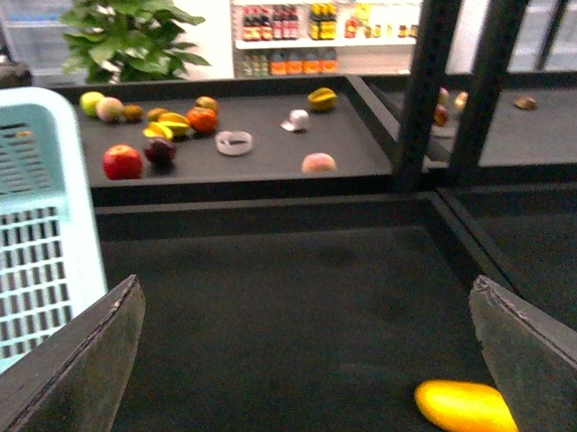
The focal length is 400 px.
Where would you grab the apple, its left or right side, to pull it out toward the nearest side edge of the image? Answer: left
Where should a robot be, right or left of the apple, to push it away from the side edge of the picture it's nearest? Answer: left
Suppose the orange fruit seen at [201, 119] leans over sideways onto the ridged yellow fruit seen at [323, 98]. Which side of the orange fruit seen at [201, 119] should be propped, right or left, camera's view? Answer: right
Sorting the orange fruit seen at [201, 119] and the ridged yellow fruit seen at [323, 98] by pixel x in ascending order, which comes first, the orange fruit seen at [201, 119] or the ridged yellow fruit seen at [323, 98]? Answer: the orange fruit
